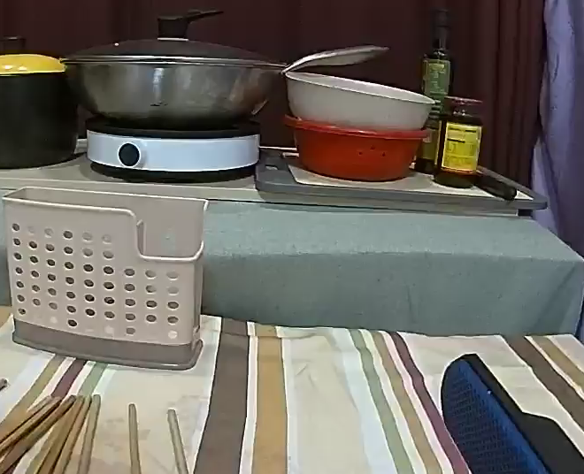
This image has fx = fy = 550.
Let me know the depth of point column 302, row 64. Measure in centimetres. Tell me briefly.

The estimated depth of point column 302, row 64 from the camera is 84.2 cm.

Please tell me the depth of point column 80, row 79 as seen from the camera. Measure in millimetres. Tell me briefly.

Along the camera's viewing axis, point column 80, row 79 is 680 mm out.

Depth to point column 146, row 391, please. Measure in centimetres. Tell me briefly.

The z-distance from the camera to point column 146, row 391 is 44.0 cm.

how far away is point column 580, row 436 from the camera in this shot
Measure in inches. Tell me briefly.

Relative to the camera, point column 580, row 436 sits at a depth of 15.8 in.

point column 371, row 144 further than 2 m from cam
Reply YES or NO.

NO.

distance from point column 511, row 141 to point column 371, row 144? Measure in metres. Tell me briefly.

The estimated distance from point column 371, row 144 to point column 511, row 141 is 0.427 m.

